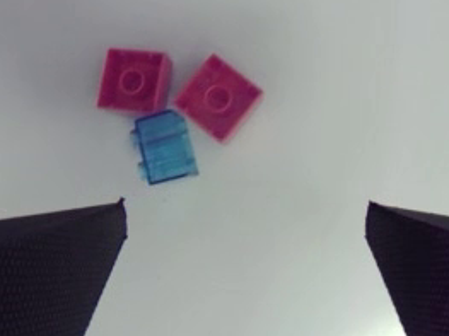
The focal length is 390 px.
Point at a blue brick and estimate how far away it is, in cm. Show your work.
Position in the image: (166, 147)
Edges: (157, 113), (171, 180)
Span in the image = sqrt((171 - 157)^2 + (180 - 113)^2) = 68 px
Real span ≈ 3.2 cm
Distance from the camera = focal length * real span / span in the image = 390 * 3.2 / 68 = 18.4 cm
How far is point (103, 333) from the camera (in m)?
0.188
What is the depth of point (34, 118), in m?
0.208
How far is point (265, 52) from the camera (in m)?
0.210
